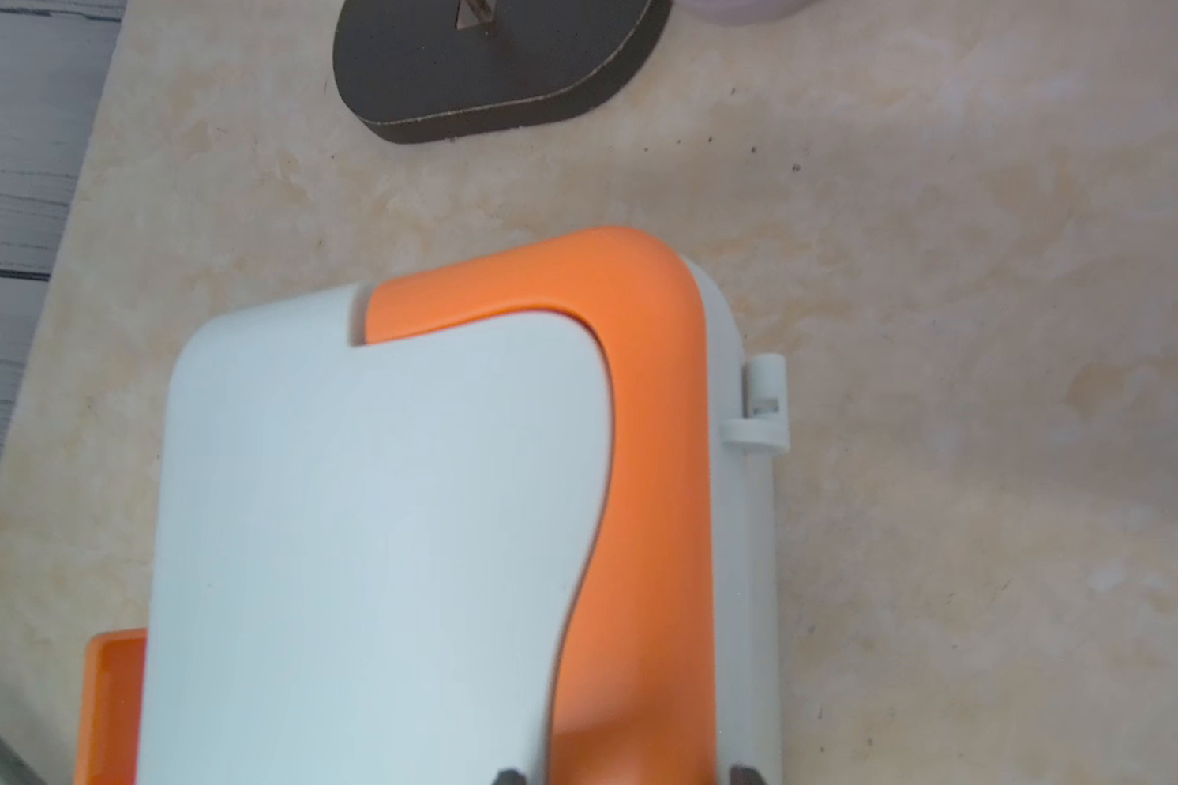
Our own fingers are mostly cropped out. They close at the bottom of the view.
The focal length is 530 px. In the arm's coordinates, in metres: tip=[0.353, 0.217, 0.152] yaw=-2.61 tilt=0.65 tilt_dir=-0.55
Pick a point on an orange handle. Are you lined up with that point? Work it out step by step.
Orange handle: pixel (118, 651)
Spot straight below the gripper: (636, 770)
Error right in the image ≈ -0.156 m
Error up in the image ≈ 0.006 m
Image right, in the arm's axes = (cos(yaw), sin(yaw)) = (cos(-2.61), sin(-2.61)) = (-0.862, -0.507)
Image up, in the arm's axes = (-sin(yaw), cos(yaw)) = (0.507, -0.862)
Move = error right * image right + error up * image up = -0.156 * (-0.862, -0.507) + 0.006 * (0.507, -0.862) = (0.138, 0.074) m
New position = tip + move = (0.353, 0.217) + (0.138, 0.074) = (0.491, 0.291) m
Length of the move = sqrt(0.138^2 + 0.074^2) = 0.157 m
Lined up (within 0.02 m)? 0.157 >= 0.02, so no
